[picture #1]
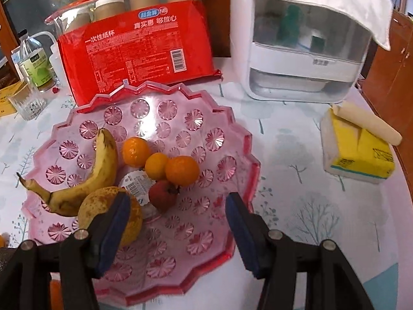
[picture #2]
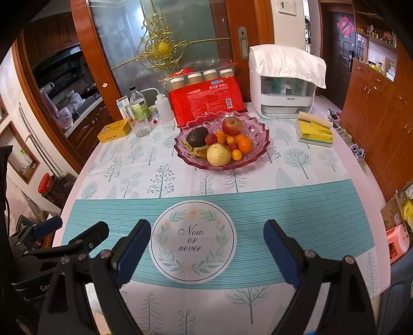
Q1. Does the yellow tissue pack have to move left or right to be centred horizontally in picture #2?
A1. left

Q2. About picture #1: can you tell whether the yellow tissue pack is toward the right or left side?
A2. right

